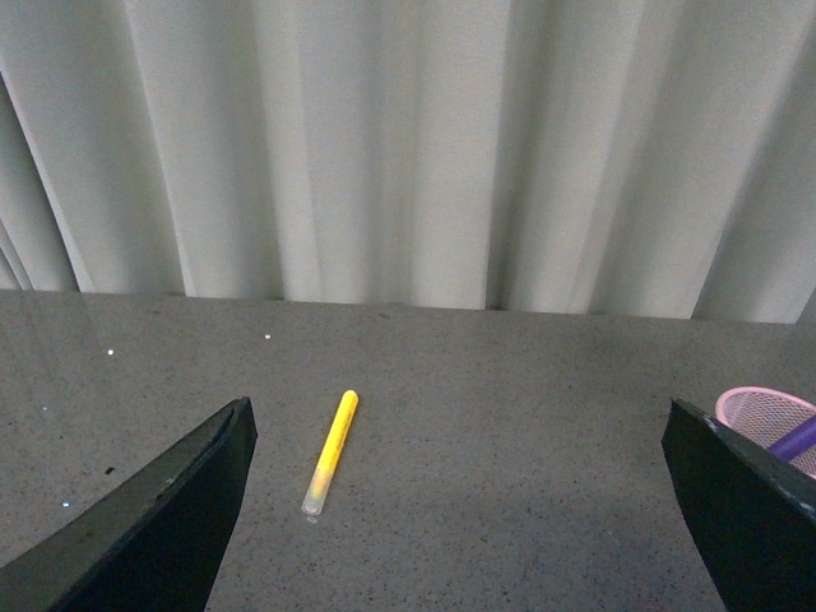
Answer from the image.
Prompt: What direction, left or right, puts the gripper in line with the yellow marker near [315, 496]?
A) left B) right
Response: A

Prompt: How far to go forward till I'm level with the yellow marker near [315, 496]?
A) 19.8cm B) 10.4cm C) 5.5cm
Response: A

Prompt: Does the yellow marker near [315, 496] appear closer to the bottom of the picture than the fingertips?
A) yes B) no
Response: A

